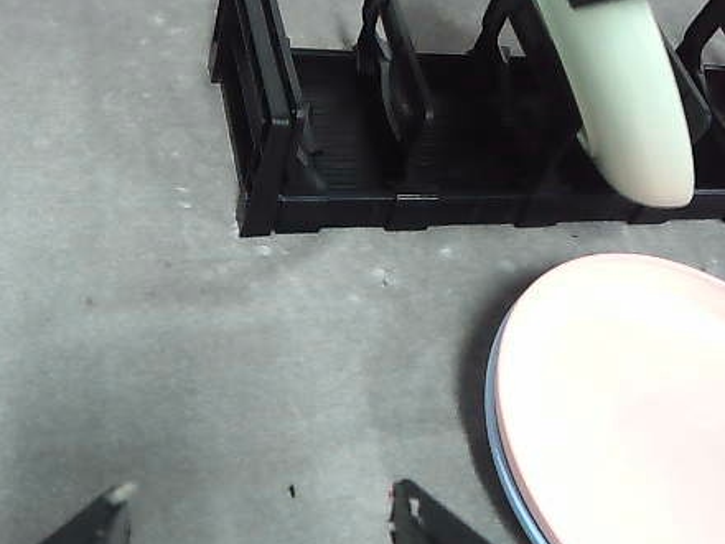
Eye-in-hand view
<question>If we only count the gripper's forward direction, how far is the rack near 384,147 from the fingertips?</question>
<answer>About 30.8 cm.</answer>
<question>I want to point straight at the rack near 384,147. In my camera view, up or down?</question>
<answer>Up.</answer>
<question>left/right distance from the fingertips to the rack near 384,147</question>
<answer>6.5 cm right, roughly.</answer>
